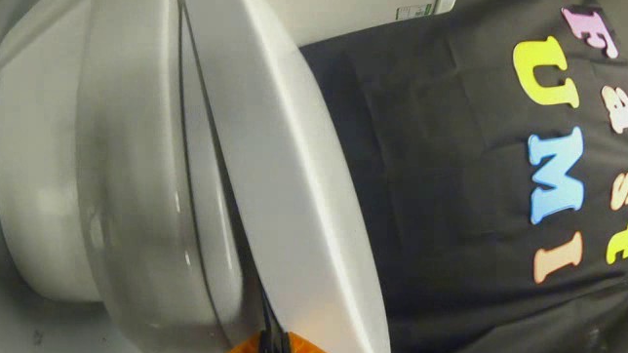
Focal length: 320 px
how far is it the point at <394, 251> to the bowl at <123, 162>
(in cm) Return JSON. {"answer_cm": 99.8}
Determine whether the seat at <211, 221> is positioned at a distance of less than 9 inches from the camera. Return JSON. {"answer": true}
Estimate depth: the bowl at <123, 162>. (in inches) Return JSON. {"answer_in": 5.4}
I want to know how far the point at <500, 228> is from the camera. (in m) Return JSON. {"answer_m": 0.942}
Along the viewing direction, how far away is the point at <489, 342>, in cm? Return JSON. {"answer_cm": 87.4}
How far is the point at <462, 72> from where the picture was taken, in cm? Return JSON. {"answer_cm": 90.7}
